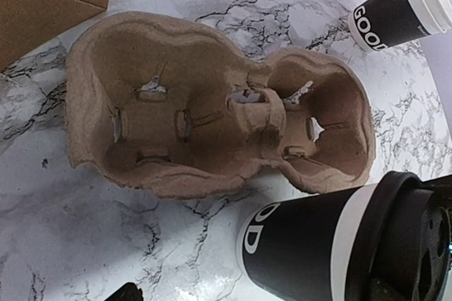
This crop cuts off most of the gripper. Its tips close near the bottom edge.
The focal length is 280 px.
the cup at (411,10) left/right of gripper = right
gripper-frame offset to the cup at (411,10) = 17.4 cm right, 12.9 cm up and 22.2 cm forward
